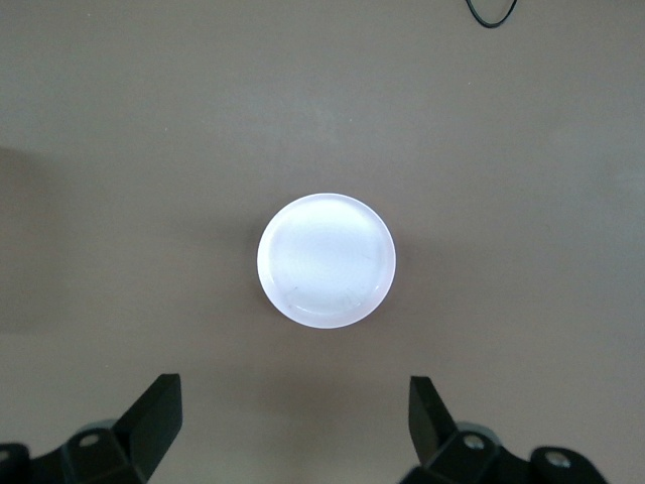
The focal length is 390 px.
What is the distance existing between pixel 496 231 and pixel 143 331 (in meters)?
0.514

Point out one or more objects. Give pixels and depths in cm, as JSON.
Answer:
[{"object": "pale pink plate", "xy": [326, 261], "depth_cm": 52.9}]

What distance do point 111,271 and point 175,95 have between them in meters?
0.256

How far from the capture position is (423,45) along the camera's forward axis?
492 millimetres

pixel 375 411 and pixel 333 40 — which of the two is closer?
pixel 333 40

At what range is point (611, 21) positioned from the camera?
489 millimetres

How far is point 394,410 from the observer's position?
57.5 centimetres

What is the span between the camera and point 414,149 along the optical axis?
514mm

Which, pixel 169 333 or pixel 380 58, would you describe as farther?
pixel 169 333

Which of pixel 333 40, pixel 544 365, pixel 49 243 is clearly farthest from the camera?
pixel 544 365

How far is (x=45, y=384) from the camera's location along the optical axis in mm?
565

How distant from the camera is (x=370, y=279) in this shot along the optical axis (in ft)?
1.753

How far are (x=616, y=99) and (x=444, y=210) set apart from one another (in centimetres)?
26.3

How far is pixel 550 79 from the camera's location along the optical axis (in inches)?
19.71

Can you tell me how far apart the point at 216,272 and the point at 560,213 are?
1.577ft

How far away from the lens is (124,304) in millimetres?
546

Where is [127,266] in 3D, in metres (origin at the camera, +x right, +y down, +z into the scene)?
(-0.274, 0.032, 0.537)

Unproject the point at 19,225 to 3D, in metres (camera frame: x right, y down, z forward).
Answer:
(-0.416, -0.025, 0.526)
